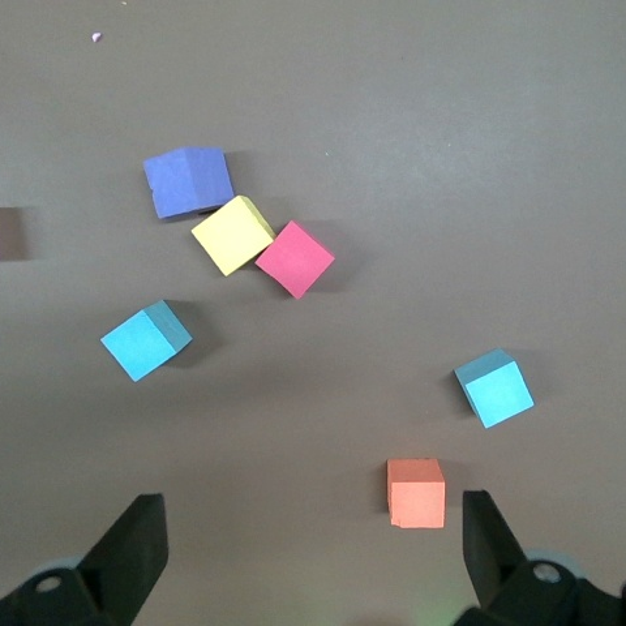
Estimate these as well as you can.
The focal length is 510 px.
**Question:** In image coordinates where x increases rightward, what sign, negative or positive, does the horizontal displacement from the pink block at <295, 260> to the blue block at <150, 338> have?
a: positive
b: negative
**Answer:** b

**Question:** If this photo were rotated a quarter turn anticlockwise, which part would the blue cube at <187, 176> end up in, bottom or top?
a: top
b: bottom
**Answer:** b

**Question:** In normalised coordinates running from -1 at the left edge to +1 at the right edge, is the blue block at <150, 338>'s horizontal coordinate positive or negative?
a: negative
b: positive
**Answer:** a

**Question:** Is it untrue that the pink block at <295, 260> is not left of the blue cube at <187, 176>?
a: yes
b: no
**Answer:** b

